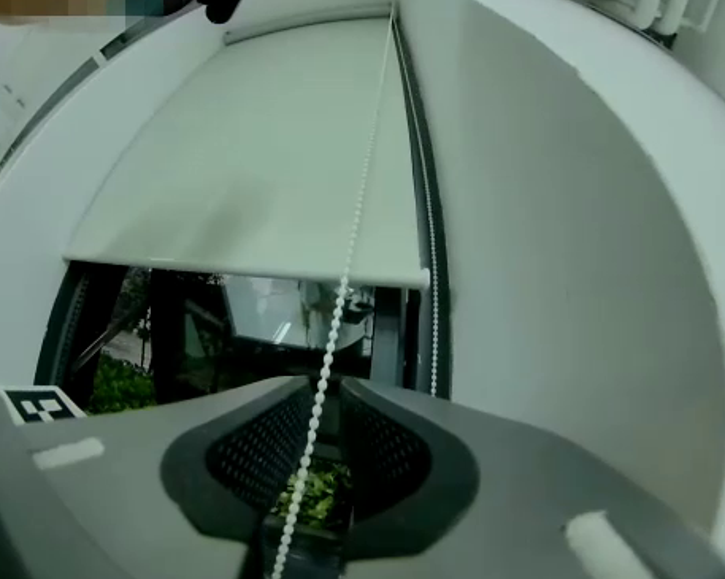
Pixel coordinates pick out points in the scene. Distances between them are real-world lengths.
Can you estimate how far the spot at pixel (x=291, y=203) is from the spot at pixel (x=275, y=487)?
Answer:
Close to 249 millimetres.
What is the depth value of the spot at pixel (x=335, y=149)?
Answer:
Estimated at 280 millimetres.
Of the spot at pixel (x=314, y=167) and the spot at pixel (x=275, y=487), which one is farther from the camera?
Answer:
The spot at pixel (x=314, y=167).
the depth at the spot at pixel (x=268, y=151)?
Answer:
I'd say 285 millimetres.
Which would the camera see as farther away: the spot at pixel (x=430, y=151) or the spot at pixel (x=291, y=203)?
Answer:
That's the spot at pixel (x=430, y=151).
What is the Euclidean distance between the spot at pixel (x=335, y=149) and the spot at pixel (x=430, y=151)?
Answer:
It comes to 151 millimetres.
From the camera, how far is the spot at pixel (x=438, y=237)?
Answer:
Its depth is about 286 millimetres.
